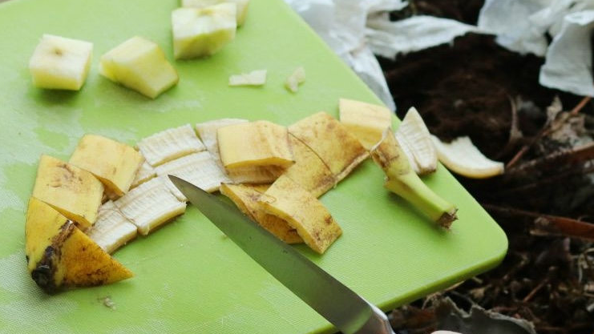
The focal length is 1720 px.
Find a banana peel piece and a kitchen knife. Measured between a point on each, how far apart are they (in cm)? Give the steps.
Banana peel piece: pixel (65, 252), depth ≈ 71.7 cm
Kitchen knife: pixel (296, 272), depth ≈ 70.3 cm
Difference in the image plane ≈ 9.8 cm
Depth difference = 71.7 - 70.3 = 1.4 cm
Total distance = sqrt(difference in the image plane^2 + depth difference^2) = sqrt(9.8^2 + 1.4^2) = 9.9 cm
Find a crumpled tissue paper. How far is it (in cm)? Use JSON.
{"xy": [362, 22], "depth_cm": 87.5}
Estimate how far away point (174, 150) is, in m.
0.766
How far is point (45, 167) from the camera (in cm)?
74.5
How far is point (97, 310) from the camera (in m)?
0.718
